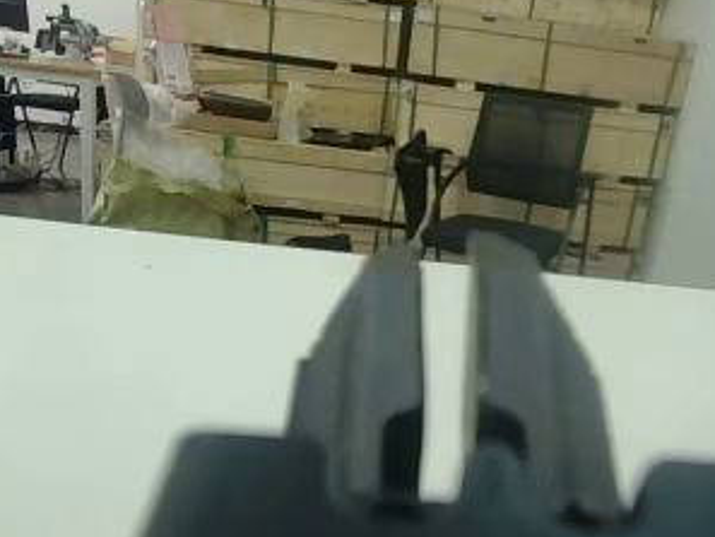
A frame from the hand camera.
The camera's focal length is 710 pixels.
Find the distance between the spot at pixel x=234, y=220 and the camera. Tell me briefly. Answer: Roughly 2.26 metres.
Report the point-to-point distance between the spot at pixel x=234, y=220 and the spot at pixel x=653, y=213. Tell me briefly. Answer: It's about 1.41 metres.
Are the camera and the spot at pixel x=215, y=179 separated by more than 5 metres? Write 1 for yes and 0 for no. Answer: 0
I want to know how far the spot at pixel x=653, y=213 is from the camera. Tell me briefly. Answer: 2.40 metres from the camera.
Tell me how far it is between the spot at pixel x=215, y=179 and the spot at pixel x=340, y=42. Tell me briefly. Answer: ~0.69 metres
How far off is the spot at pixel x=340, y=42 from whoever took this picture? Tell me briefly. Answer: Roughly 2.50 metres from the viewpoint.
In this photo, does the spot at pixel x=225, y=42 lie less than 6 metres from the point the shot was taken from? Write 1 for yes and 0 for no. Answer: 1
Which is farther out, the spot at pixel x=660, y=97 or the spot at pixel x=148, y=297? Tell me briefly. Answer: The spot at pixel x=660, y=97 is deeper.
